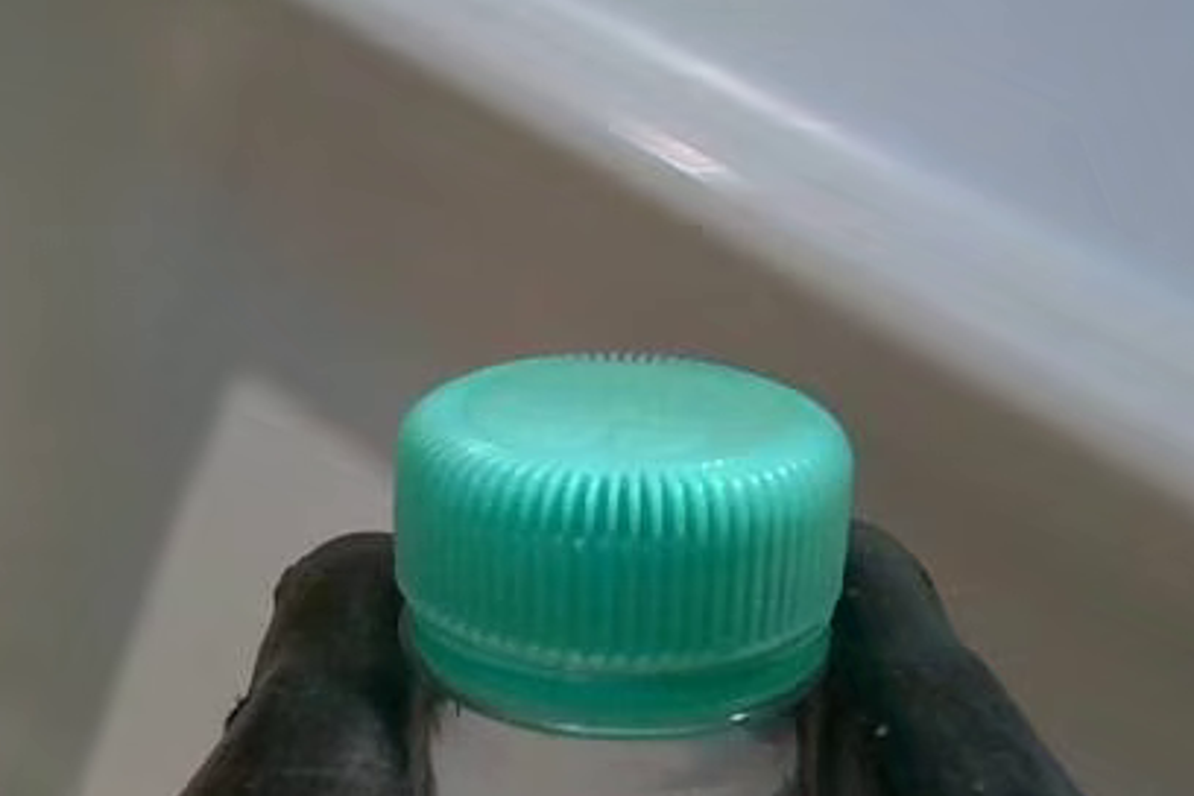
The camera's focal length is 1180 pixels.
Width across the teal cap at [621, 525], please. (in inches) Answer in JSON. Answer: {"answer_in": 1.1}
